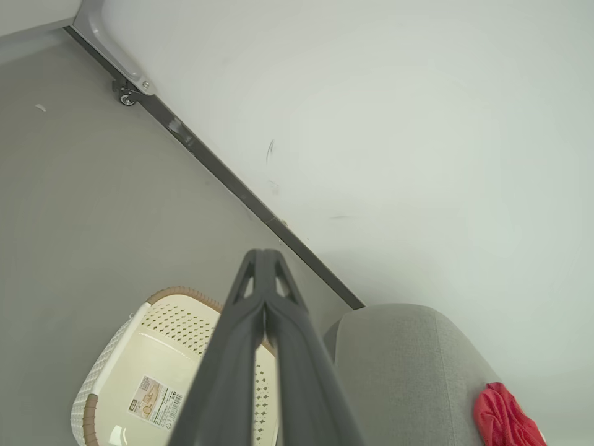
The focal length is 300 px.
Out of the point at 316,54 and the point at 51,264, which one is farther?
the point at 316,54

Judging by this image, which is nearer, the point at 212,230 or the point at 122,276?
the point at 122,276

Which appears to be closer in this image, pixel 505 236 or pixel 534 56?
pixel 534 56

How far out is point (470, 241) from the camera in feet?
2.780

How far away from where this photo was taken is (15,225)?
17.11 inches

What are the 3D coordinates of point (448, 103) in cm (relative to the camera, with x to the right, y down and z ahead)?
(31.7, -25.2, 66.4)

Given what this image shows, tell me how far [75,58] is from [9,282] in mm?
559

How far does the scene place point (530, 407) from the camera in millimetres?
1232

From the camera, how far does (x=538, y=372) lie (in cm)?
111.4

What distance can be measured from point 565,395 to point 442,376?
40.99 inches

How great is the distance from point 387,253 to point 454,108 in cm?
43.2

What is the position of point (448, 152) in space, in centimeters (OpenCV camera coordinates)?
(34.6, -16.1, 72.3)

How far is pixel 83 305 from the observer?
461 millimetres

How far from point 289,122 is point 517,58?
46.5 centimetres

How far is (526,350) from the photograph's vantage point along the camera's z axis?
105.7 centimetres

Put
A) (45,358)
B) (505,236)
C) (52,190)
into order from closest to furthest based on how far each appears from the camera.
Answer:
1. (45,358)
2. (52,190)
3. (505,236)

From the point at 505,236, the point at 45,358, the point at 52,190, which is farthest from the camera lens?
the point at 505,236

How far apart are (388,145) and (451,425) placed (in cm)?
57.8

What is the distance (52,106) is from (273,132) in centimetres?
48.7

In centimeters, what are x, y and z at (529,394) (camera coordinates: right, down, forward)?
(93.3, 68.5, 120.3)

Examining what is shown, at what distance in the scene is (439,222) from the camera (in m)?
0.833

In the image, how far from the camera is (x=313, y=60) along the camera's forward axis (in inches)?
25.98

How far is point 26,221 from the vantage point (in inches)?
17.76
